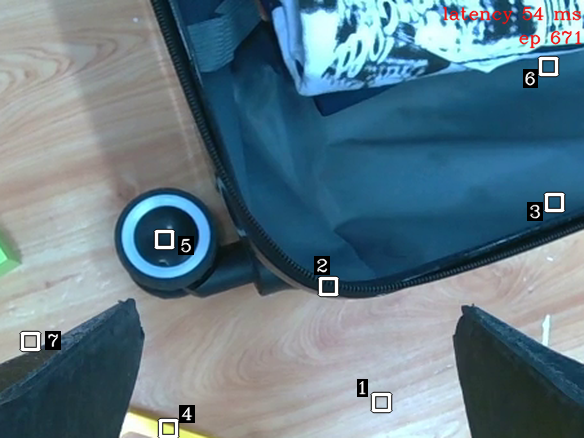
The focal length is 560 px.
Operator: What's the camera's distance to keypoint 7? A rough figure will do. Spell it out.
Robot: Thirteen inches.
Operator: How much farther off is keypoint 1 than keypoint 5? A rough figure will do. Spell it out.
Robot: Two inches.
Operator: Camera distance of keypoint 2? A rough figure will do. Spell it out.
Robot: Ten inches.
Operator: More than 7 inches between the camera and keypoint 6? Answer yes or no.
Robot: Yes.
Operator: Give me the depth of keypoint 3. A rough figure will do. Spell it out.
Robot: Twelve inches.
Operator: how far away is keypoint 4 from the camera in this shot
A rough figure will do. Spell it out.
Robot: Twelve inches.
